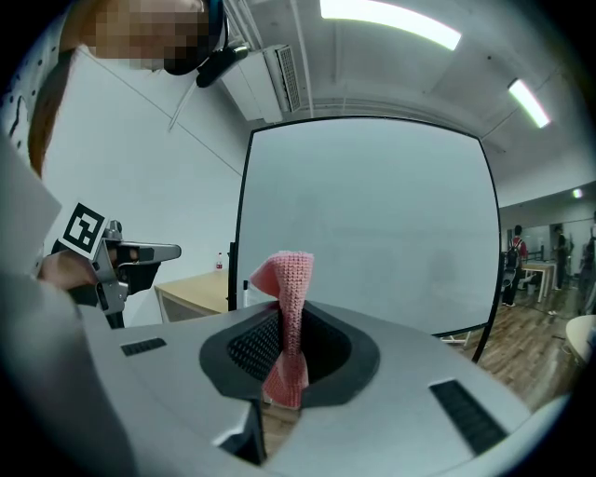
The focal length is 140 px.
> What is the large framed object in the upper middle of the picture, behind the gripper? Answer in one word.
Whiteboard
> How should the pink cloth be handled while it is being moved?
Grip it firmly and avoid snagging it.
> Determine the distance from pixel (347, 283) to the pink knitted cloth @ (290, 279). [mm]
426
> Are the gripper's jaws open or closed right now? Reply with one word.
Closed
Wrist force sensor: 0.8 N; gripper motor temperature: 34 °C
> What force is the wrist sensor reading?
The wrist force sensor is reading 0.8 N.
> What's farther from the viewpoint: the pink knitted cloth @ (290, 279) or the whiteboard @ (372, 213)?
whiteboard
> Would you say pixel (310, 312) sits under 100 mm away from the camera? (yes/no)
Yes
